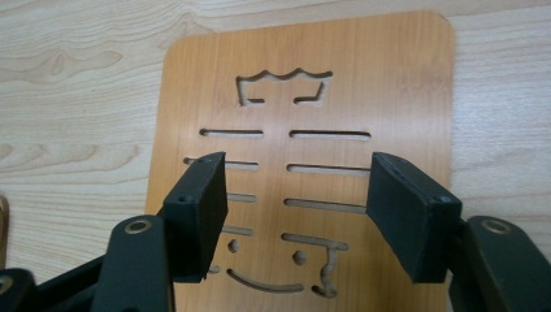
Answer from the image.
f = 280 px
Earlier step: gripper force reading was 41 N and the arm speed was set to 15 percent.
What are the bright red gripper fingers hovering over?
The gripper fingers are black, not red, and they are over a wooden board with cut-out slots.

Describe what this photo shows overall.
A flat wooden board with rounded corners lies on a pale wood-grain surface. It has slots and a simple crown and face cut into it, and a gripper's two fingers reach in from the bottom of the view.

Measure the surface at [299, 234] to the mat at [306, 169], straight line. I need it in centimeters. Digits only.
2.9

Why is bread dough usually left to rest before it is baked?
Resting gives the yeast time to produce gas, which makes the dough rise.

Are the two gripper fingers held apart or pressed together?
Held apart

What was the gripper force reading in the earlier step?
The gripper force reading was 41 N.

